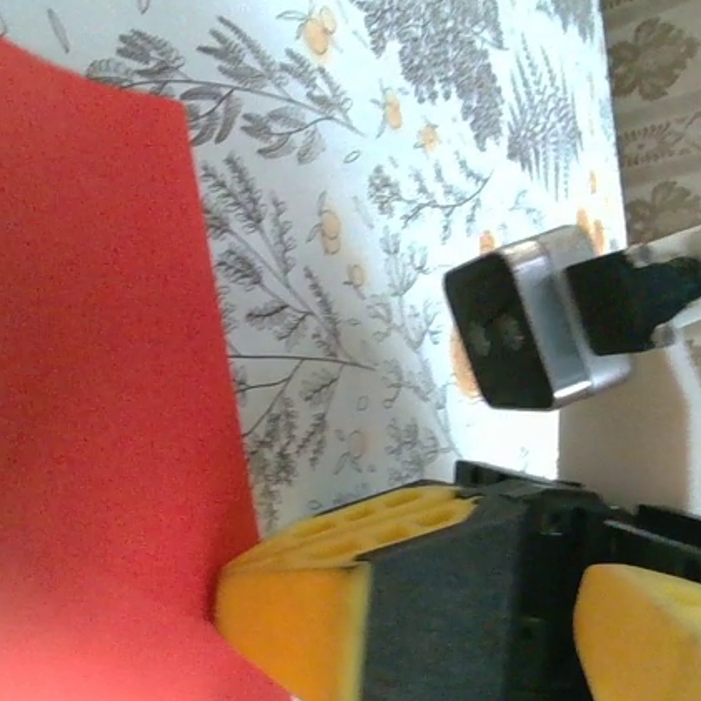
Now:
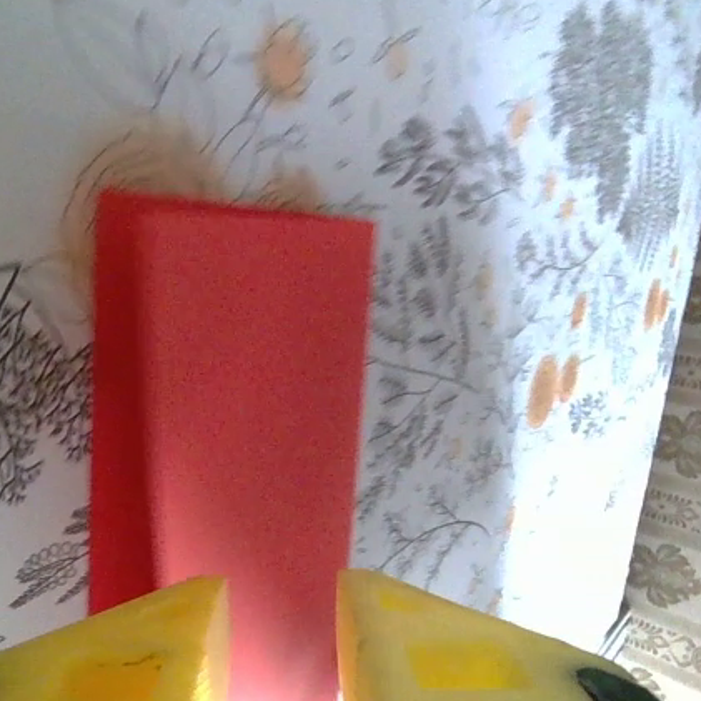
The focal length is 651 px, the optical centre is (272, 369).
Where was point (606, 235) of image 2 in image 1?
[496, 164]
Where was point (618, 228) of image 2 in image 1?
[510, 155]
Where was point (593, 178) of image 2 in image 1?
[454, 101]
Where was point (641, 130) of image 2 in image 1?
[502, 46]
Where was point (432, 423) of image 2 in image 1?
[307, 419]
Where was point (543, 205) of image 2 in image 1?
[391, 134]
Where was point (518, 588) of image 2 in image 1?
hidden
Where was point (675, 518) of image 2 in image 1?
hidden
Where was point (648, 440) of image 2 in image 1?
hidden
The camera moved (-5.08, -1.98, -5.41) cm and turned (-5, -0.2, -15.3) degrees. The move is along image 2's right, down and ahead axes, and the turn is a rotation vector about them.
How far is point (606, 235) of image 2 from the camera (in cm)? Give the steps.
Match in image 1: (496, 164)
Lens distortion: small
Corrected for the turn = (496, 164) rotated by (5, 0.2, 15.3) degrees = (560, 170)
Parallax in y = 170 − 235 = -65 px
Pixels from centre = 170 − 369 = -199 px
Depth = (focal length × move down − pixels from centre × move ahead) / parallax = (651 × (-1.98) − (-199) × (-5.41)) / (-65) = (-1288.98 − 1076.59) / (-65) = -2365.57 / (-65) = 36.4 cm
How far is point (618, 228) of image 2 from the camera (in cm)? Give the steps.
Match in image 1: (510, 155)
Lens distortion: small
Corrected for the turn = (510, 155) rotated by (5, 0.2, 15.3) degrees = (577, 164)
Parallax in y = 164 − 228 = -64 px
Pixels from centre = 164 − 369 = -205 px
Depth = (focal length × move down − pixels from centre × move ahead) / parallax = (651 × (-1.98) − (-205) × (-5.41)) / (-64) = (-1288.98 − 1109.05) / (-64) = -2398.03 / (-64) = 37.5 cm
